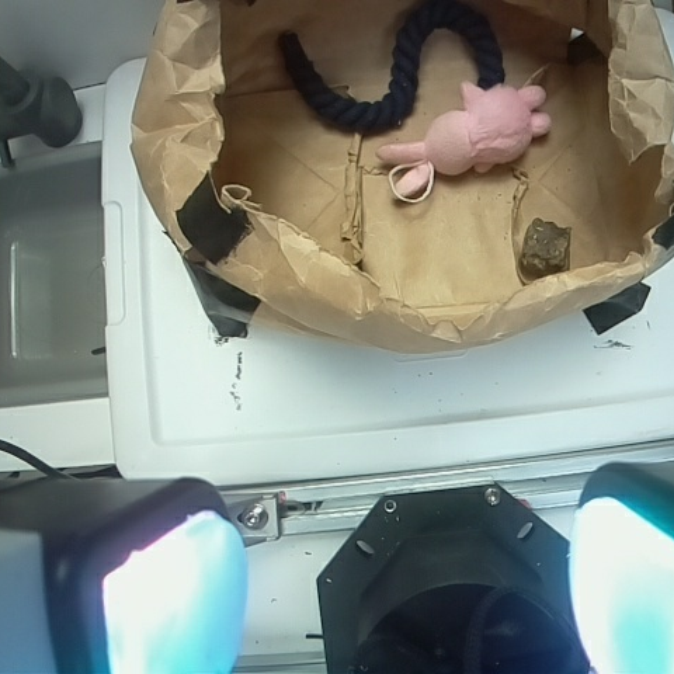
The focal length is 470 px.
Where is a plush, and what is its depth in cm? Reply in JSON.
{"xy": [475, 131], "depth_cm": 26.6}
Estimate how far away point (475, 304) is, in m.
0.295
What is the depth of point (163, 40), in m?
0.192
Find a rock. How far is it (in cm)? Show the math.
Position in the image: (544, 249)
Edges: (522, 249), (569, 251)
Apparent size = sqrt((569 - 522)^2 + (251 - 249)^2) = 47 px
Real size: about 2.8 cm
Distance = focal length * real size / apparent size = 470 * 2.8 / 47 = 28.0 cm
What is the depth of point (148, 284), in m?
0.302
